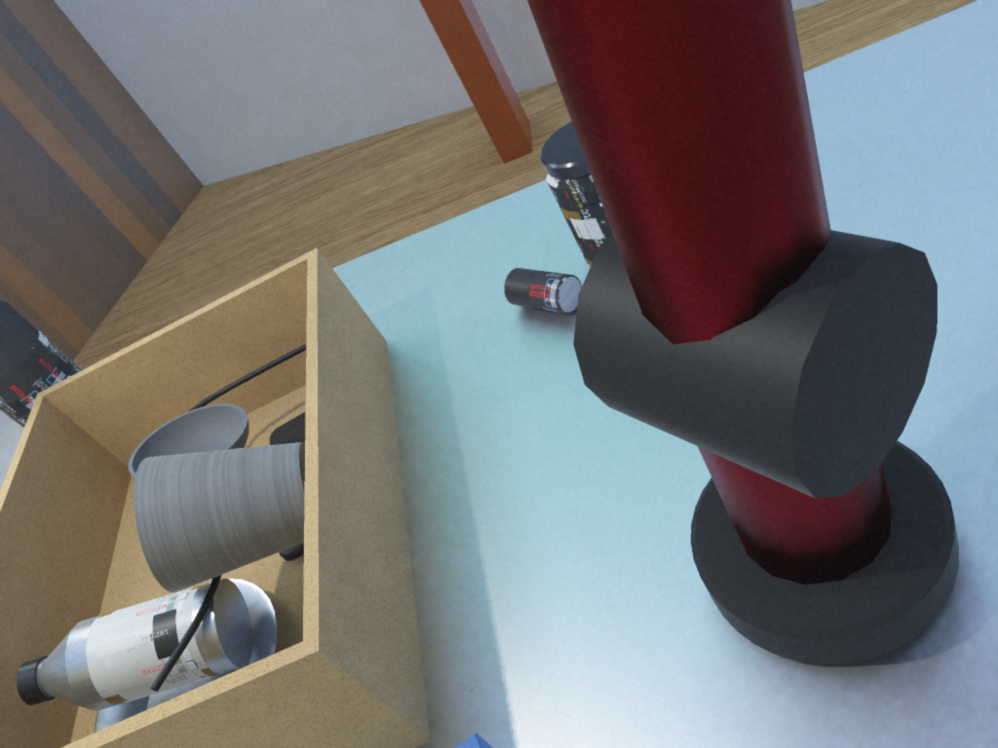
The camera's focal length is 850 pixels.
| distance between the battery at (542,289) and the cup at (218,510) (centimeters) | 32.0 |
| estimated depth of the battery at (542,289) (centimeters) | 71.4 |
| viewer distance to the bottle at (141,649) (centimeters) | 56.1 |
